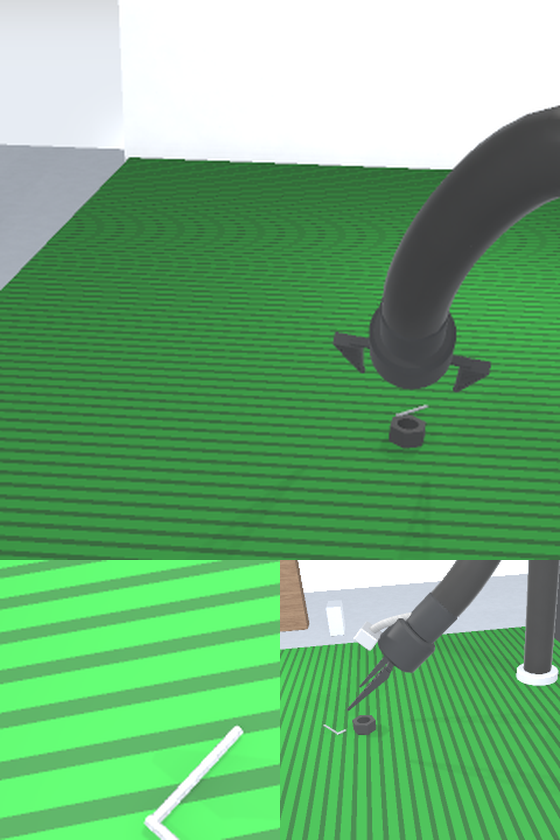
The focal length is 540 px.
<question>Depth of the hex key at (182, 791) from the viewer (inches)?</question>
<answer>7.3 inches</answer>
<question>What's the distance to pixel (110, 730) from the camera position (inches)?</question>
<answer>8.1 inches</answer>
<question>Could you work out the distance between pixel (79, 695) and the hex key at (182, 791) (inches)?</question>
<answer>2.3 inches</answer>
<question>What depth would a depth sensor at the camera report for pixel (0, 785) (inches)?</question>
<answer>7.7 inches</answer>
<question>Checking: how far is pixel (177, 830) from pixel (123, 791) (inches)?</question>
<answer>0.9 inches</answer>
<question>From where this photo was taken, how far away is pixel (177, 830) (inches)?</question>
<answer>7.2 inches</answer>
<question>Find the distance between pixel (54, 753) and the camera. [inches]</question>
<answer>7.9 inches</answer>
